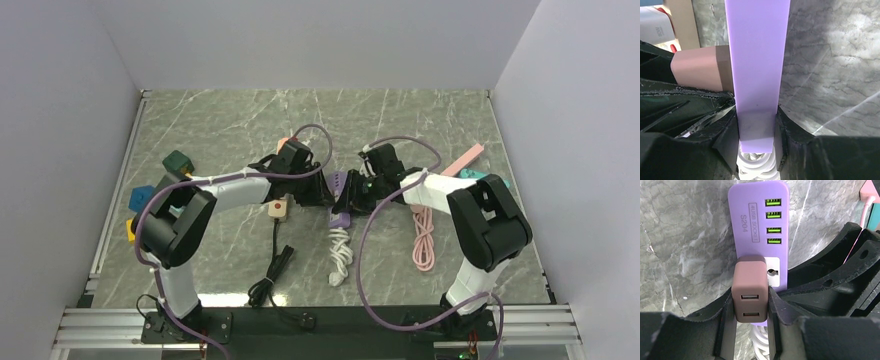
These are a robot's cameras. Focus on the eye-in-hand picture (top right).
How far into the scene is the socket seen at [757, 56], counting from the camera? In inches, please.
about 3.5 in
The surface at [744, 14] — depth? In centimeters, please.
about 7.5 cm
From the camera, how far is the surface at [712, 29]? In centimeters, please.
about 17.9 cm
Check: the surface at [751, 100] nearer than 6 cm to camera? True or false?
false
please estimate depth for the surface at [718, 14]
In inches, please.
about 6.3 in
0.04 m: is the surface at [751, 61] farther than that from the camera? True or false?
true
